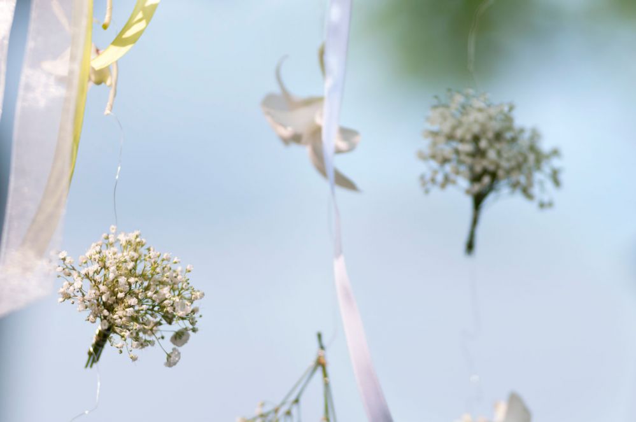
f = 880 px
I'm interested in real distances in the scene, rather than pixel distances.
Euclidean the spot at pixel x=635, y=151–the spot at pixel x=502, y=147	29.1 cm
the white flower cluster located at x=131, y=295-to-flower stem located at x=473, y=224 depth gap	15.3 cm
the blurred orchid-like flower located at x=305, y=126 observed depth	46.1 cm
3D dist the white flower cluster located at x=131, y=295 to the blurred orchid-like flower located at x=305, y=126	13.5 cm
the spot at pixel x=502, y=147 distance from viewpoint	52.0 cm
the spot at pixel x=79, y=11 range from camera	39.6 cm
